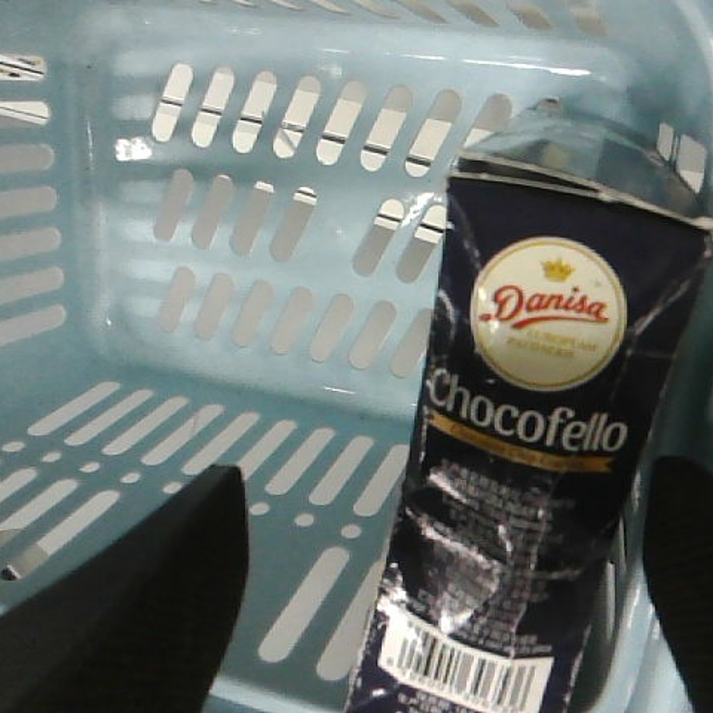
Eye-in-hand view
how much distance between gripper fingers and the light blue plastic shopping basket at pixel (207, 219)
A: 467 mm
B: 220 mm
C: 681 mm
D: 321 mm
B
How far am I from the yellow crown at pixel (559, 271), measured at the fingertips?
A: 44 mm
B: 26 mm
A
